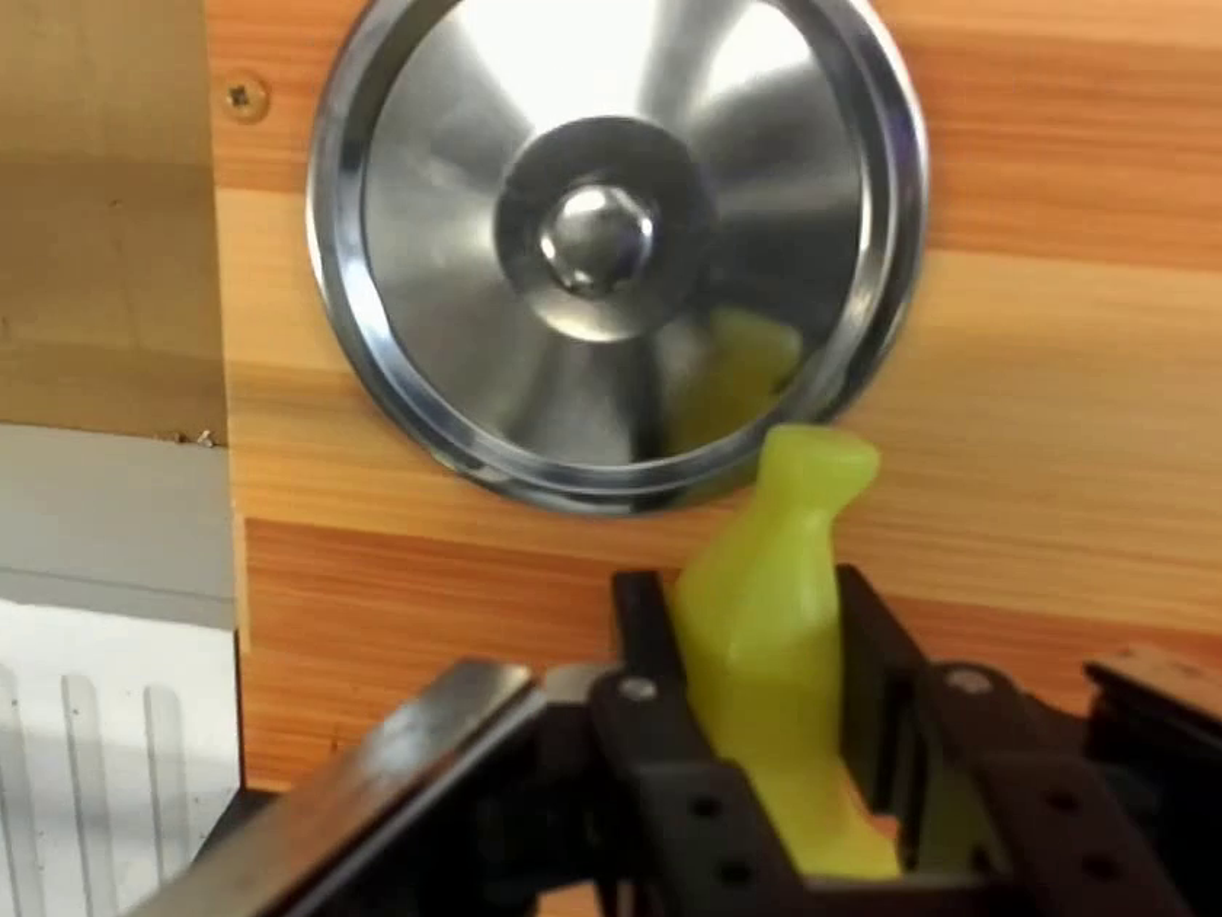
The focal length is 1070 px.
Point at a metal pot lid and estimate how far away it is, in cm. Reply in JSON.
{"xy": [619, 216], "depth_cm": 17.3}
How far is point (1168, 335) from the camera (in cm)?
17.0
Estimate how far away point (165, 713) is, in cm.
22.7
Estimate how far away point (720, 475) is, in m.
0.187
